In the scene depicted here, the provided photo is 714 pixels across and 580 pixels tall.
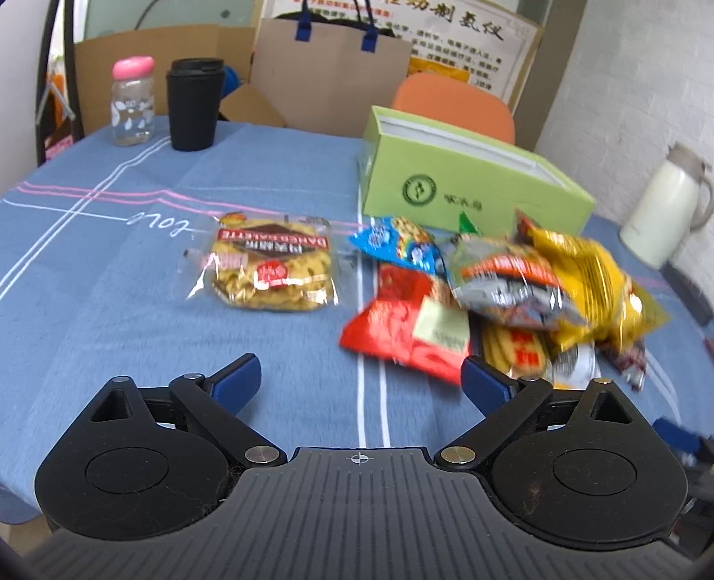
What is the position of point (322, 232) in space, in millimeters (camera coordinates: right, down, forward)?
(-33, -37, 259)

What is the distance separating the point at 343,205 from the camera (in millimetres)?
353

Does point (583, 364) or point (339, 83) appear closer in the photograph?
point (583, 364)

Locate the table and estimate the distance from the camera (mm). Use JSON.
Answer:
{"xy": [111, 277], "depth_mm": 200}

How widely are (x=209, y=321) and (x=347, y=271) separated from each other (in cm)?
11.7

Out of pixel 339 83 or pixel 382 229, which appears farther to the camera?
pixel 339 83

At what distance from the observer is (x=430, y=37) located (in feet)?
2.928

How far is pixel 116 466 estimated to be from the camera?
0.045 metres

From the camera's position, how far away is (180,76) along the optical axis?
12.34 inches

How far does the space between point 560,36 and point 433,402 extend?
1.338 meters

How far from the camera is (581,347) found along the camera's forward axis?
8.18 inches

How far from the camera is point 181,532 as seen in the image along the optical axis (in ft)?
0.115

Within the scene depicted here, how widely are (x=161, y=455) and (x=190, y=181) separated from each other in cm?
34.7

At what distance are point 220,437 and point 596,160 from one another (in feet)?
3.628

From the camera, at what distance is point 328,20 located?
79.7cm

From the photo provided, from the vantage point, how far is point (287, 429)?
0.159m

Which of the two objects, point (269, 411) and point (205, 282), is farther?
point (205, 282)

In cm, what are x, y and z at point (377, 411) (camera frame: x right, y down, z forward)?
(0.7, 7.5, 18.0)
